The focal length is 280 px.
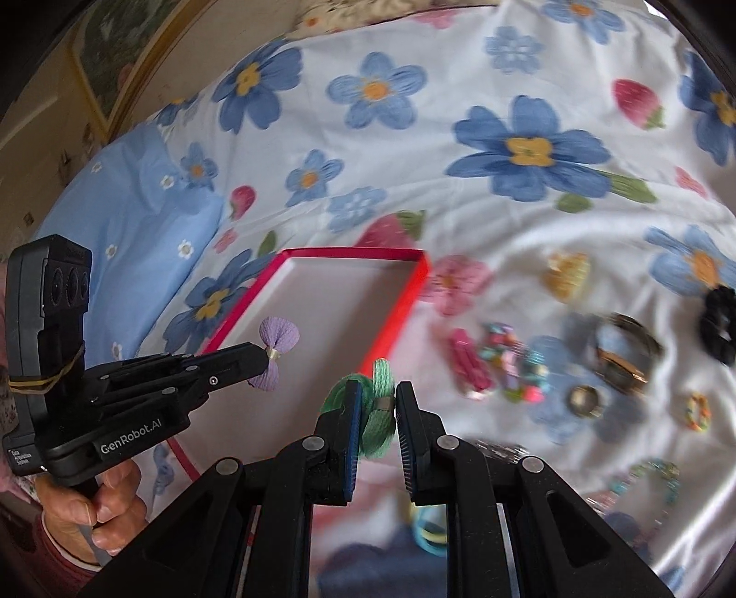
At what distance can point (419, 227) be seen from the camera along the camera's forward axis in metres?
0.346

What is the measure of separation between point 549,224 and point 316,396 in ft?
0.956

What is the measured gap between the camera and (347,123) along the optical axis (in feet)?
1.473

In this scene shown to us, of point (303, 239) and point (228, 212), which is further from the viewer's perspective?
point (228, 212)

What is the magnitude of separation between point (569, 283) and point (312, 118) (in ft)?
1.753

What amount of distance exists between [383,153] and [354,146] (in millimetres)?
61

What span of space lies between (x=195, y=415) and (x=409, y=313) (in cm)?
27.0

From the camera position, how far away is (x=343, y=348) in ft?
0.833

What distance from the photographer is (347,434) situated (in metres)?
0.081

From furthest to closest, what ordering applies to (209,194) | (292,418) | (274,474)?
(209,194), (292,418), (274,474)

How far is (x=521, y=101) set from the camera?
0.335m

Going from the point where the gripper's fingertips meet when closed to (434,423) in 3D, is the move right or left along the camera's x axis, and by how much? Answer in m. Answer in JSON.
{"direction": "right", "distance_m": 0.020}

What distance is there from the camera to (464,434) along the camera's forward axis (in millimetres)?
169

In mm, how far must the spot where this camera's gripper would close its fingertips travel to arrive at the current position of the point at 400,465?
74

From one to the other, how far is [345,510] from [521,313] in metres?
0.204

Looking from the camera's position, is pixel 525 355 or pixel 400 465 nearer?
pixel 400 465

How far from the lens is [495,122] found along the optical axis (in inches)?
14.67

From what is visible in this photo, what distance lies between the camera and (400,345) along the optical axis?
24.2 cm

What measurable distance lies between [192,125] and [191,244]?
0.349 metres

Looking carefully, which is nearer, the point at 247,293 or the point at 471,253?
the point at 471,253

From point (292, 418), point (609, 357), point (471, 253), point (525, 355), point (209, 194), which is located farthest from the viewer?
point (209, 194)

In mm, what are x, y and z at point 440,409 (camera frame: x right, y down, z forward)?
(47, 67, 188)

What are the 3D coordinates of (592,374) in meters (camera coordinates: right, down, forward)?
(0.157, 0.043, 0.156)

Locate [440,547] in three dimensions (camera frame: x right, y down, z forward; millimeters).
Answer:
(38, 132, 116)

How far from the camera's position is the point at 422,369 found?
0.219 metres

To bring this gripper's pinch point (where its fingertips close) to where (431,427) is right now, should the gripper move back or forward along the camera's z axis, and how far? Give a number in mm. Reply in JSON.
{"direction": "back", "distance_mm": 42}

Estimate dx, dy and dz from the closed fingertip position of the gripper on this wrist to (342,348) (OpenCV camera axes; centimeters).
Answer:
(-3.0, -0.6, 12.6)
